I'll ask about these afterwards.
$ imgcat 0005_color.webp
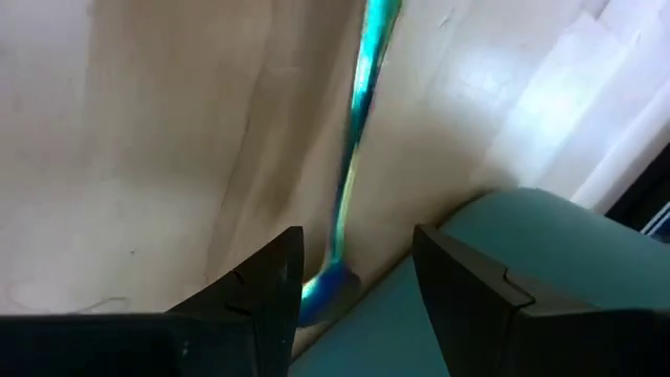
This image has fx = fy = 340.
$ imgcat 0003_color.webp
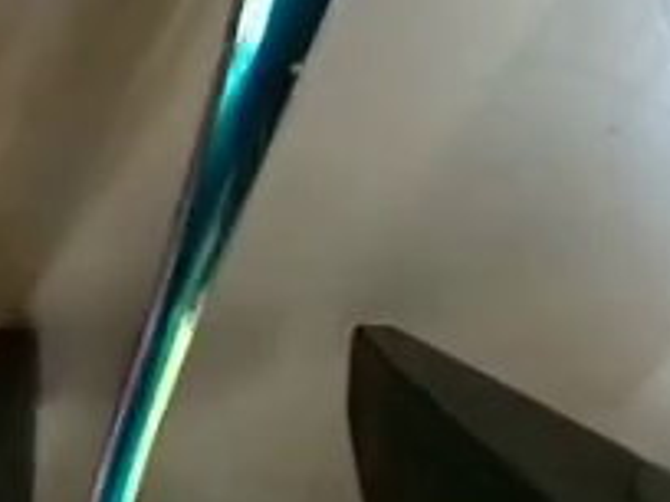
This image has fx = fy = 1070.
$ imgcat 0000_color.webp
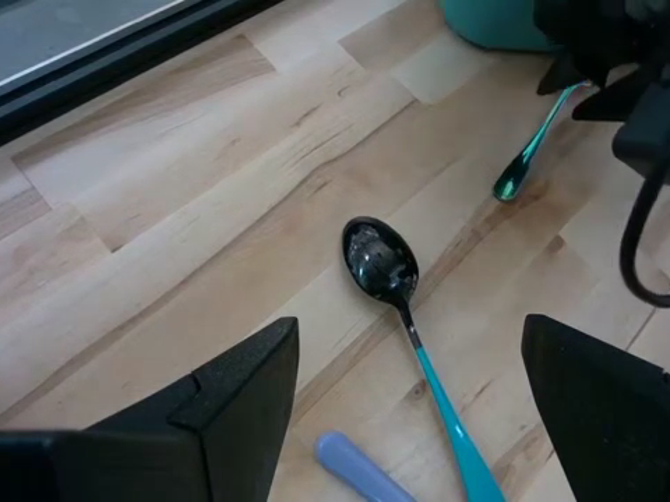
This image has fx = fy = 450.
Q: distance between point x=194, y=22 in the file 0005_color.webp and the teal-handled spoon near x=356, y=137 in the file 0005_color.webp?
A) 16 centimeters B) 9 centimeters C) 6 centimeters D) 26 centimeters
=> C) 6 centimeters
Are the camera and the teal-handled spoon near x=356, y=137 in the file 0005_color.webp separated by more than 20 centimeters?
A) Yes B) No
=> B) No
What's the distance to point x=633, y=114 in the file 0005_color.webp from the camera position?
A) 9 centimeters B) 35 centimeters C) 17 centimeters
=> C) 17 centimeters
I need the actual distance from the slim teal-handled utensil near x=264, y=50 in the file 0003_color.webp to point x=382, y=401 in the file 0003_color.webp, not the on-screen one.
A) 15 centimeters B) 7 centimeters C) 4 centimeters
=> C) 4 centimeters
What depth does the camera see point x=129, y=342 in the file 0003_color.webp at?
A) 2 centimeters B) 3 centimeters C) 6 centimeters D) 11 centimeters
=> D) 11 centimeters
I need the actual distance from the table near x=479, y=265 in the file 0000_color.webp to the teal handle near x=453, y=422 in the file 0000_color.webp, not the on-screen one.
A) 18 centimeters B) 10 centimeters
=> B) 10 centimeters
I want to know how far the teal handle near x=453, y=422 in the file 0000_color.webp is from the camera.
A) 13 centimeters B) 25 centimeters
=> B) 25 centimeters
